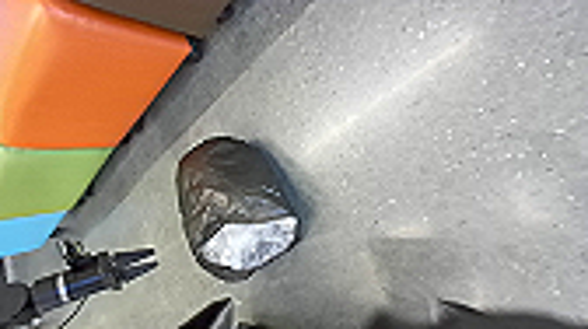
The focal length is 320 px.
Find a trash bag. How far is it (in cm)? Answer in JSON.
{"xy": [243, 222], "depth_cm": 68.8}
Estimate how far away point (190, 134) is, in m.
1.079
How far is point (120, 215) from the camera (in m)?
1.433
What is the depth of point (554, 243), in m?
0.503
